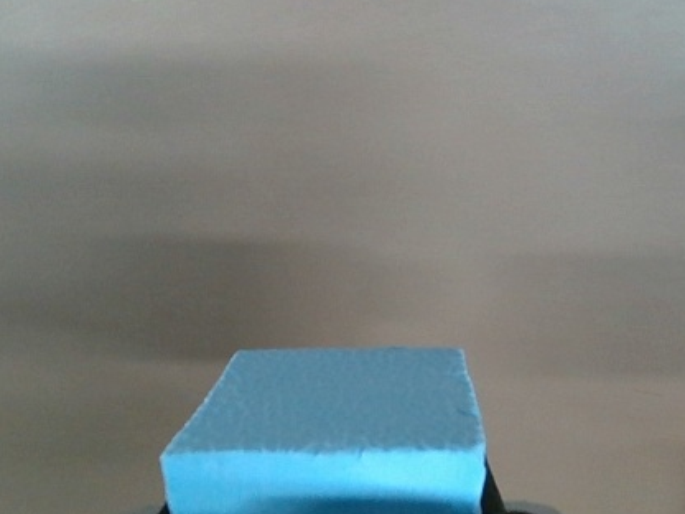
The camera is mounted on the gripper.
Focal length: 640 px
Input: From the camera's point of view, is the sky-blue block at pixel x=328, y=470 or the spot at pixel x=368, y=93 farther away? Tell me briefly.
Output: The spot at pixel x=368, y=93 is further.
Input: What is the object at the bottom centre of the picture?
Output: It is a light blue block that looks like foam.
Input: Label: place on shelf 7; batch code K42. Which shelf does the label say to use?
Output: Shelf 7
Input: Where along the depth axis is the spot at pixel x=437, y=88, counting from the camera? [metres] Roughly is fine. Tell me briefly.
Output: About 0.28 meters from the camera.
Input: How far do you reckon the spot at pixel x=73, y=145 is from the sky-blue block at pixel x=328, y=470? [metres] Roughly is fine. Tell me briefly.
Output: They're about 0.25 meters apart.
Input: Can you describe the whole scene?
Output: A light blue block with a slightly rough, foam-like look sits at the bottom of the view, with small dark parts just visible beside it. Behind it is a plain brownish-grey surface with soft, blurry darker patches. Nothing else stands out in the scene.
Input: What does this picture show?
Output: It shows a light blue block close to the camera at the bottom, in front of a blurry brownish-grey surface.
